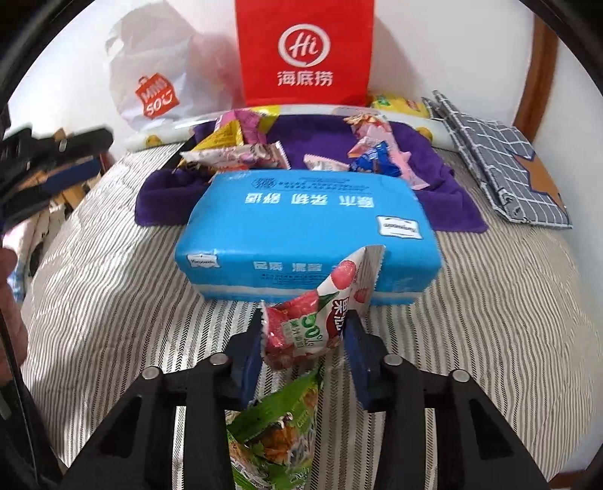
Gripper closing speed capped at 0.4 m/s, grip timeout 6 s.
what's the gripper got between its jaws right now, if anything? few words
a red and white snack packet
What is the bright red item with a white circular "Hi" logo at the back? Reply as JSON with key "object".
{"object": "bag"}
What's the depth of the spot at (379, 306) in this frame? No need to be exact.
approximately 16 cm
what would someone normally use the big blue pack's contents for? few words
wiping hands or face
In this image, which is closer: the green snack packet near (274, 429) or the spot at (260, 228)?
the green snack packet near (274, 429)
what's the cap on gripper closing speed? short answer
0.4 m/s
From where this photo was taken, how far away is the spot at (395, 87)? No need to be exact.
approximately 39 cm
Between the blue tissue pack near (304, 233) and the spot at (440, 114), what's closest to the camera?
the blue tissue pack near (304, 233)
